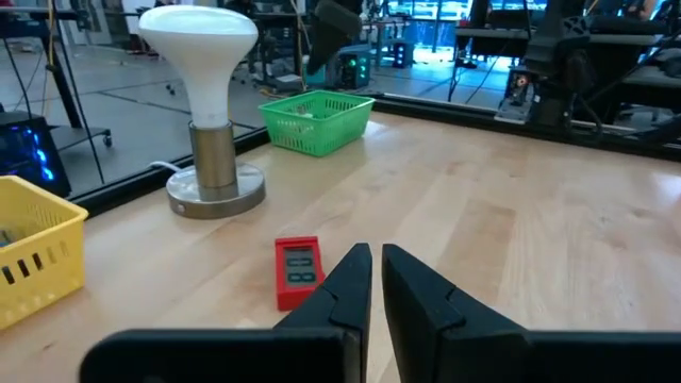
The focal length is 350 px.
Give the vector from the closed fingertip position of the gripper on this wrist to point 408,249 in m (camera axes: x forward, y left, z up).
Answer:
(0.182, -0.045, -0.027)

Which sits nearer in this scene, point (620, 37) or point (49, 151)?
point (620, 37)

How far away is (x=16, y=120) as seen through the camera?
1.789 metres

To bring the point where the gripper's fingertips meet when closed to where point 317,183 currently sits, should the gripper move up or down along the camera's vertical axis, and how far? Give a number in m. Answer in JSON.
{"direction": "up", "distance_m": 0.033}

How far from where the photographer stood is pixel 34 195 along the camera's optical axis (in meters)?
0.244

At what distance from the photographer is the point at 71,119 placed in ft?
8.579

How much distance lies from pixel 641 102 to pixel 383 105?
589 millimetres

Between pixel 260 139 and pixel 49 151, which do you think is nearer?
pixel 260 139

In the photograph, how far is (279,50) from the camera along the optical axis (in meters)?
4.223

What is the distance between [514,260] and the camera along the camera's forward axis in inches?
11.11

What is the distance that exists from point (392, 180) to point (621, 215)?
0.240 metres

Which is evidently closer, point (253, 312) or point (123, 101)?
point (253, 312)

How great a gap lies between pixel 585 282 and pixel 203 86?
34.6 centimetres

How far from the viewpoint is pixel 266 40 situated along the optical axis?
13.397 ft

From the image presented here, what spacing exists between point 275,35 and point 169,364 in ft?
15.158

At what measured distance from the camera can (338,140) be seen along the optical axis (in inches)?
19.35

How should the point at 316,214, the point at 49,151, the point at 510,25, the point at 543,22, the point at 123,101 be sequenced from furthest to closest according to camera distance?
the point at 123,101
the point at 49,151
the point at 510,25
the point at 543,22
the point at 316,214

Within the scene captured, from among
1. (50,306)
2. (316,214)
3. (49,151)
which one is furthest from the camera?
(49,151)

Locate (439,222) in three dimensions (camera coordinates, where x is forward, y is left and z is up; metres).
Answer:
(0.329, -0.092, -0.026)

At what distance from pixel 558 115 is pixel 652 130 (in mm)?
124

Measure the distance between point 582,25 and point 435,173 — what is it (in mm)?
346

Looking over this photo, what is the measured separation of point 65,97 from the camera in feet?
8.509

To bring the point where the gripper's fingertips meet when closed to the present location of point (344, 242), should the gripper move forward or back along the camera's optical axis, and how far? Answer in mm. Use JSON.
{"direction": "forward", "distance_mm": 189}

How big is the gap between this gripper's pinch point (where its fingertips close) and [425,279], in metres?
0.031

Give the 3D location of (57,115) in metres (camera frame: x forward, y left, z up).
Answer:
(2.820, 2.358, 0.661)

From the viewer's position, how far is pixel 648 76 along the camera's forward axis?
0.757 metres

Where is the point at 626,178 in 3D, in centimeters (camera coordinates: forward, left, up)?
(43.3, -35.9, 2.2)
